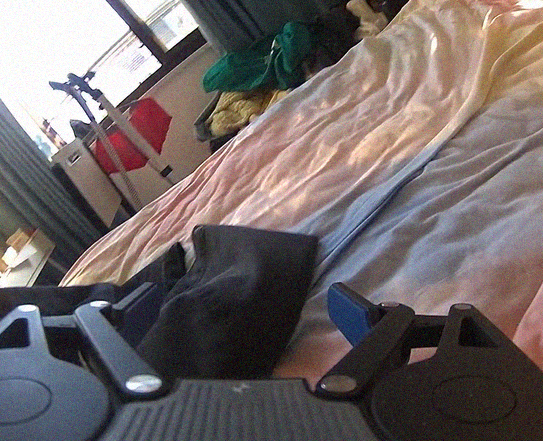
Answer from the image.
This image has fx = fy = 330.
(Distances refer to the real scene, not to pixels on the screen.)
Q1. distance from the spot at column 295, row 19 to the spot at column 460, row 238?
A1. Roughly 66.5 in

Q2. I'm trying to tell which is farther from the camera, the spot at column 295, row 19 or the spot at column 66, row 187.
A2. The spot at column 295, row 19

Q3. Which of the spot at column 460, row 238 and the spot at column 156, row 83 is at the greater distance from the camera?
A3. The spot at column 156, row 83

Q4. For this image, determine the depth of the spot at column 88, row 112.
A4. Roughly 44.6 in

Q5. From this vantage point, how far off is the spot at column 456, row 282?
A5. Roughly 8.1 in

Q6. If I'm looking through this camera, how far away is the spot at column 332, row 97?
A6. Roughly 22.5 in

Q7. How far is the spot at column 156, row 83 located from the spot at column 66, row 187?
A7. Roughly 35.7 in

